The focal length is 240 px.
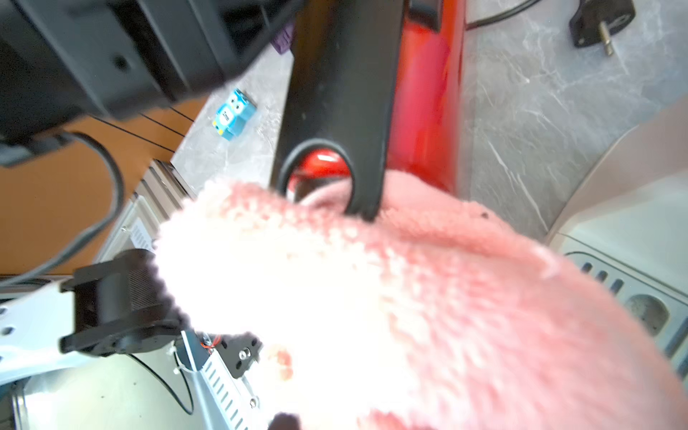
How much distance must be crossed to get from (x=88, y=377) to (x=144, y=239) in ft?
0.802

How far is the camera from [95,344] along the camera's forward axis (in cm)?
20.3

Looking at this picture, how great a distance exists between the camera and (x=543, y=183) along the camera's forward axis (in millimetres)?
221

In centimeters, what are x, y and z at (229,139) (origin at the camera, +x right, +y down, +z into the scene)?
(-17.9, -11.0, 40.4)

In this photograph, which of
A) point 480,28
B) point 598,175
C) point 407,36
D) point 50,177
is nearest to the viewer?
point 407,36

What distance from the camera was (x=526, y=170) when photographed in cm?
22.8

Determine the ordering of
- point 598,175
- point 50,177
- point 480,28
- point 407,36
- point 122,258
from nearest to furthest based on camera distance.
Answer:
point 407,36, point 598,175, point 122,258, point 480,28, point 50,177

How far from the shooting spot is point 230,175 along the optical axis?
15.34 inches

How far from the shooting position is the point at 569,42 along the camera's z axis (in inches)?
9.26

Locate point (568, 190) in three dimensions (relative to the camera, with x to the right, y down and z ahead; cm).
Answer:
(20.5, -1.6, 21.3)

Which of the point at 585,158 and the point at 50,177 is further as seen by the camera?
the point at 50,177

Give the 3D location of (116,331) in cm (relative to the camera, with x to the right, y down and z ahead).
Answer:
(-18.7, 9.7, 20.6)

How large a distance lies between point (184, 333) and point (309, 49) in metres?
0.415

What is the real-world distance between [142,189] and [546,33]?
26.01 inches

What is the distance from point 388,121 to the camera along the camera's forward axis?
0.073 m

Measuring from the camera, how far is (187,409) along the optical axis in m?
0.330

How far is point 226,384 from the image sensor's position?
311mm

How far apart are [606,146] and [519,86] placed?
0.090m

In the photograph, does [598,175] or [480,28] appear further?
[480,28]

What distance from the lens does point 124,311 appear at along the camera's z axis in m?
0.215

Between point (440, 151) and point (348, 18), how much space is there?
0.055m

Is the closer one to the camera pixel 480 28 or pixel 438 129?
pixel 438 129
